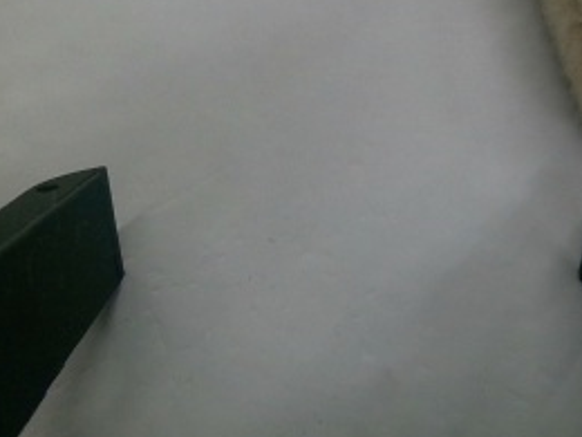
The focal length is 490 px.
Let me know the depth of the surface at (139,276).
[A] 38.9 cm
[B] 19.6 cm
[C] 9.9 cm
[C] 9.9 cm
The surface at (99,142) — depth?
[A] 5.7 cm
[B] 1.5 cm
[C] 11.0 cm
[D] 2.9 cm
[C] 11.0 cm
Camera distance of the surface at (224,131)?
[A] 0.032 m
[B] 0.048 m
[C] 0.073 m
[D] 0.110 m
[D] 0.110 m
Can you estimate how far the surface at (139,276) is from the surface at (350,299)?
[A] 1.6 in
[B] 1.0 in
[A] 1.6 in
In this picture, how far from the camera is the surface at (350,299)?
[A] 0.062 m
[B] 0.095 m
[B] 0.095 m
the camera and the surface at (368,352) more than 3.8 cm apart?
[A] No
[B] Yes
[B] Yes
